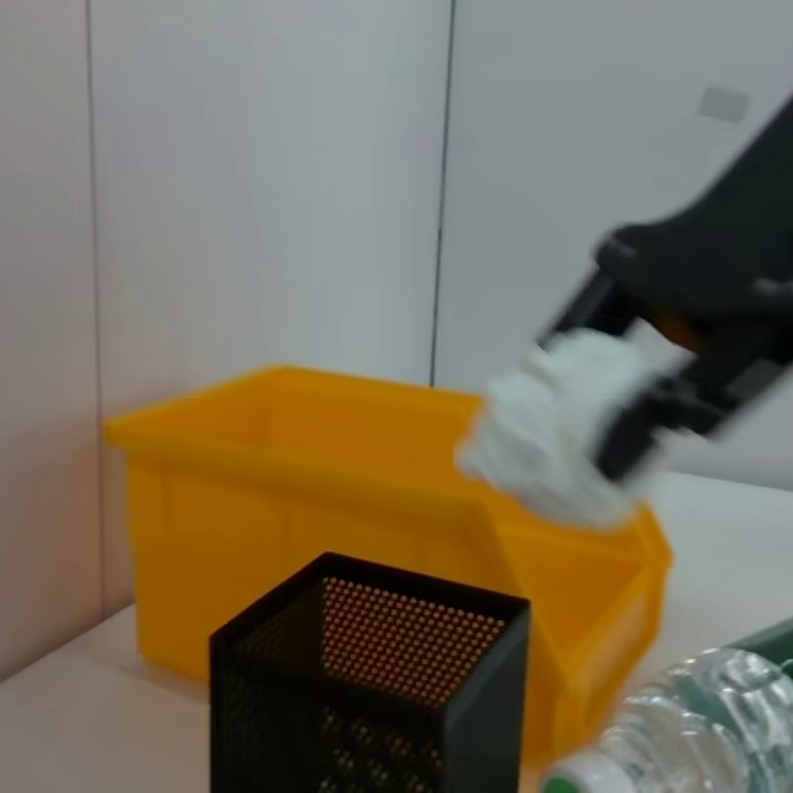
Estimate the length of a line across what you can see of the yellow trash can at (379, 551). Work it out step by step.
Physical size ≈ 24.1 cm
Edges: (127, 477), (658, 633)
Size in the image = √((658 - 127)² + (633 - 477)²) = 553 px
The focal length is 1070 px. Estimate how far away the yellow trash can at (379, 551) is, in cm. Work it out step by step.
Distance = focal length × physical size / size in the image = 1070 × 24.1 / 553 = 46.6 cm
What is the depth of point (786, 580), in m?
0.604
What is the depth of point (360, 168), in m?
0.731
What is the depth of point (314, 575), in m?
0.351
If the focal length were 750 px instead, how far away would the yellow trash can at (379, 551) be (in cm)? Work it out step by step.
Distance = focal length × physical size / size in the image = 750 × 24.1 / 553 = 32.7 cm
